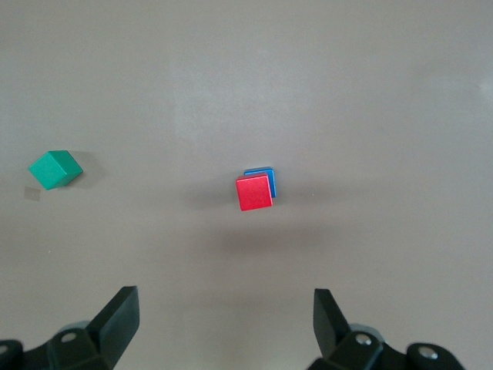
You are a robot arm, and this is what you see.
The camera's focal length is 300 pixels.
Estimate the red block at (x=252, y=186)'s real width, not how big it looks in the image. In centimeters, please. 4.8 cm
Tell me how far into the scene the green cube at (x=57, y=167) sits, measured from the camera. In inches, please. 19.7 in
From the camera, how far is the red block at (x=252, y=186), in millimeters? 450 mm
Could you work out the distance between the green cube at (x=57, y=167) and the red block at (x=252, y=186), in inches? 13.1 in
